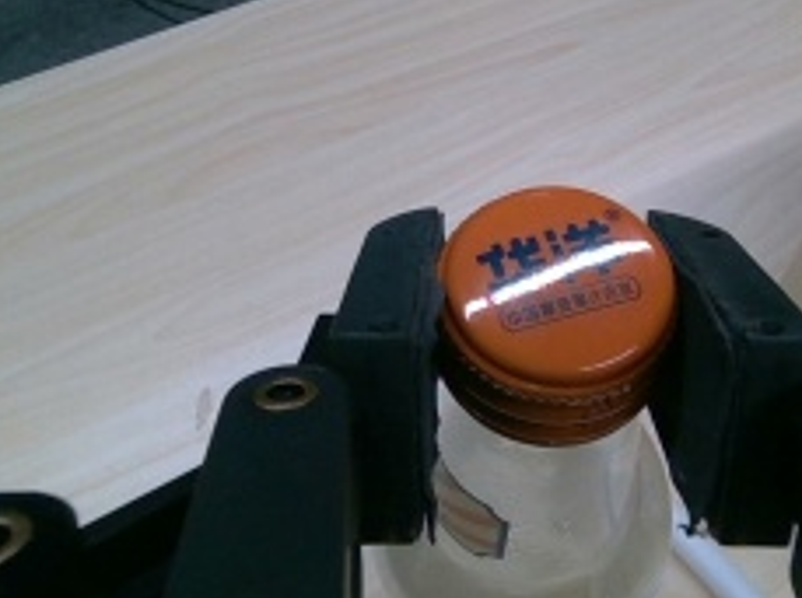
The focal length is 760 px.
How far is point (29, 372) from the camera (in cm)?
30.6
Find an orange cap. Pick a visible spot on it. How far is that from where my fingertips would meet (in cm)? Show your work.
Where the fingertips would meet: at (544, 288), depth ≈ 11.4 cm
Orange cap: at (555, 264), depth ≈ 9.2 cm
Forward = object depth - fingertip depth = 9.2 - 11.4 = -2.2 cm
Right of the fingertips ≈ -0.1 cm
Down from the fingertips ≈ -0.4 cm
Total distance = √(forward² + right² + down²) = √((-2.2)² + (-0.1)² + (-0.4)²) = 2.2 cm
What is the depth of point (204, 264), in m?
0.33
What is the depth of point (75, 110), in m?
0.38
